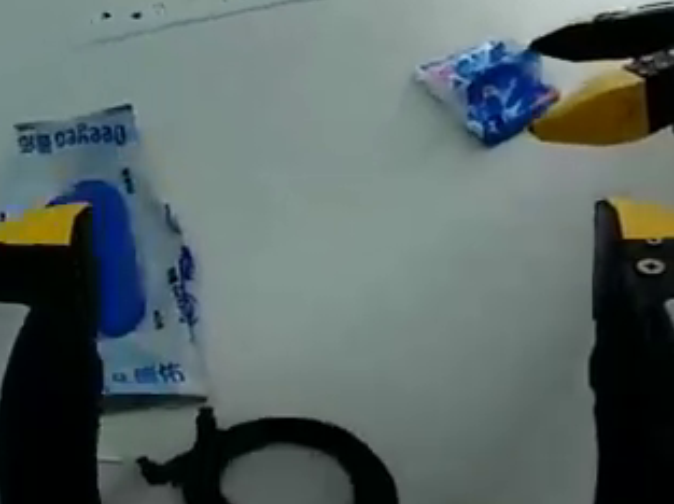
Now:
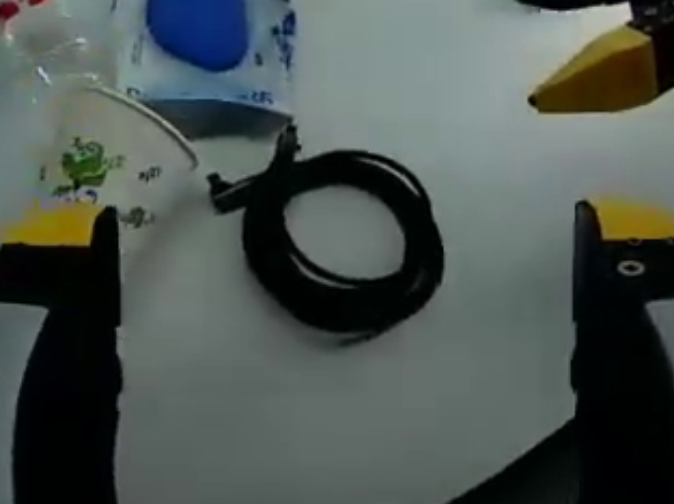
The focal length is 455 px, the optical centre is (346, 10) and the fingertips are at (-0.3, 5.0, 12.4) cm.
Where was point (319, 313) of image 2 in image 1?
out of view
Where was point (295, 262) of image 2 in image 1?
out of view
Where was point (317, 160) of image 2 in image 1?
[244, 426]
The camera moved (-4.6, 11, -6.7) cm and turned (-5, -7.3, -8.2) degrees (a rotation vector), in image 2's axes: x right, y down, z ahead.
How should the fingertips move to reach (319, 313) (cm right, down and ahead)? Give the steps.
In image 1: out of view, so can't triangulate
Depth by eye ≈ 18.3 cm
Right of the camera ≈ -1.3 cm
Down from the camera ≈ 14.5 cm
From the fingertips = (right, down, depth) - fingertips = (-1.3, 14.5, 18.3) - (-0.3, 5.0, 12.4) = (-1.0, 9.5, 5.9) cm
Would closing now pinch that exact spot? no
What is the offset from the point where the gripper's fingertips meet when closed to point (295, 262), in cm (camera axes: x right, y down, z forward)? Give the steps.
In image 1: out of view, so can't triangulate
Depth by eye ≈ 20.0 cm
Right of the camera ≈ -2.5 cm
Down from the camera ≈ 12.5 cm
From the fingertips = (right, down, depth) - fingertips = (-2.5, 12.5, 20.0) - (-0.3, 5.0, 12.4) = (-2.2, 7.5, 7.6) cm
Would closing now pinch that exact spot? no
